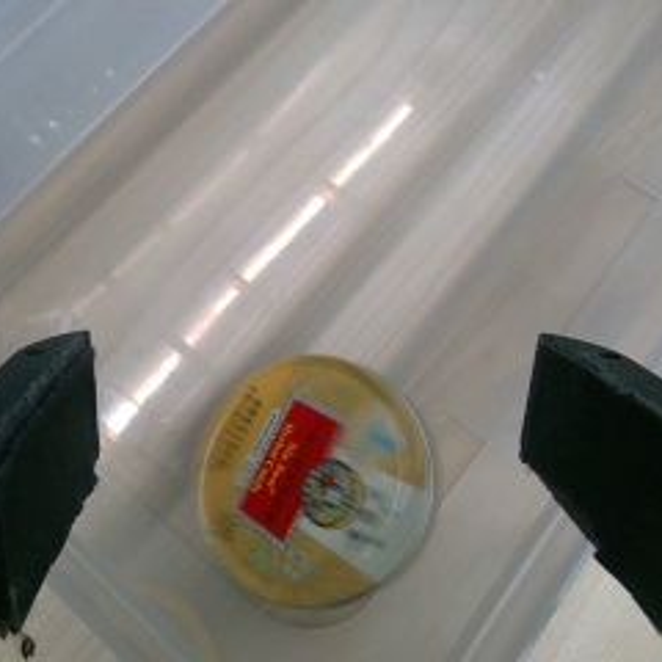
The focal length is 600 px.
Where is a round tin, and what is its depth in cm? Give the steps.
Pixel: (313, 473)
Edge pixels: (315, 357), (315, 608)
Apparent size = 608 - 357 = 251 px
True size ≈ 7.6 cm
Depth = focal length * true size / apparent size = 600 * 7.6 / 251 = 18.2 cm
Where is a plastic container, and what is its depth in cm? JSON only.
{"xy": [387, 186], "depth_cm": 24.1}
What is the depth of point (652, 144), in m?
0.24
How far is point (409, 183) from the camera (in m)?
0.24
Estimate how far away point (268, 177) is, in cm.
24.4
